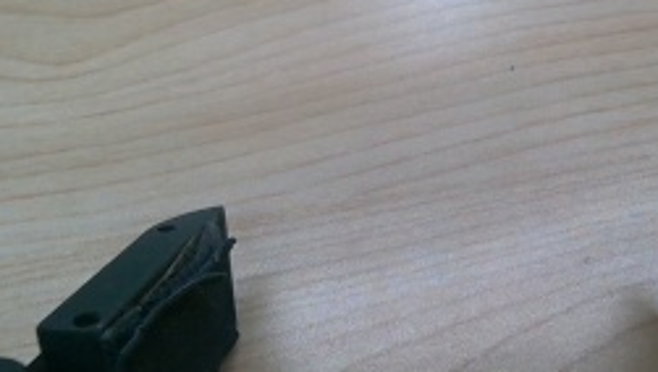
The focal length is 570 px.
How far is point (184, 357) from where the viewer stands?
3.11 inches

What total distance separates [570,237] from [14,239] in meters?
0.108

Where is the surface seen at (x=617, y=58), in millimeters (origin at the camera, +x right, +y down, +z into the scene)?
(65, -29, 124)

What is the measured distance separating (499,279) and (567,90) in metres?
0.048

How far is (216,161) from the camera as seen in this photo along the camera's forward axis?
0.403ft

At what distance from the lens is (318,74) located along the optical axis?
131 mm

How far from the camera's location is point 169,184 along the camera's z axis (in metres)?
0.121

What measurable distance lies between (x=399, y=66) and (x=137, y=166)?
6.0cm

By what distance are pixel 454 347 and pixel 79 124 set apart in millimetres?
93

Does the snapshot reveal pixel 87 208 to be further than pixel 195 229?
Yes

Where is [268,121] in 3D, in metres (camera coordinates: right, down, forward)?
(-0.012, -0.014, 0.126)

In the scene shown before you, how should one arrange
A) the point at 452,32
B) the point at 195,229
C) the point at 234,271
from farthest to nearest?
the point at 452,32 → the point at 234,271 → the point at 195,229

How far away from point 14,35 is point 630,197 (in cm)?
14.4

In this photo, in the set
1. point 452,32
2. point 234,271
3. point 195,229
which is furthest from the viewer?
point 452,32

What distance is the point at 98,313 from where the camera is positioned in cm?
6.7

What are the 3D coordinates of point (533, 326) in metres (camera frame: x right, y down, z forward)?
(0.037, 0.025, 0.097)

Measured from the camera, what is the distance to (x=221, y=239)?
3.57 inches

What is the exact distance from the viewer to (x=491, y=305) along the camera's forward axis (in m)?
0.100

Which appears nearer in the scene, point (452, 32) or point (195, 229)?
point (195, 229)

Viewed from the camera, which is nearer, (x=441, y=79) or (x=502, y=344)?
(x=502, y=344)

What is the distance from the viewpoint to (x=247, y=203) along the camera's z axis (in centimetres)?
11.7

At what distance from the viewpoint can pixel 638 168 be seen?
11.0 cm

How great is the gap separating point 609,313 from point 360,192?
0.173 feet
